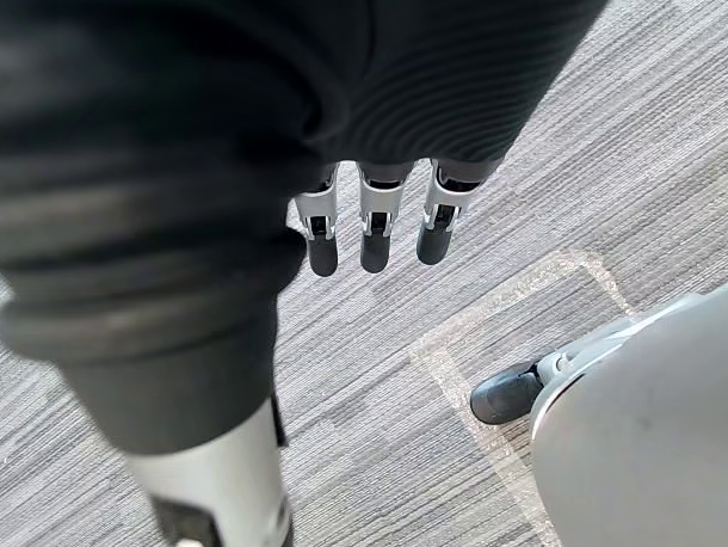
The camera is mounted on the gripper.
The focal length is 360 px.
point (250, 348) compared to point (672, 35), nearer ... Point (250, 348).
range to point (606, 234) ... 20.9 in.
lens-to-point (393, 184) distance ... 5.3 in.
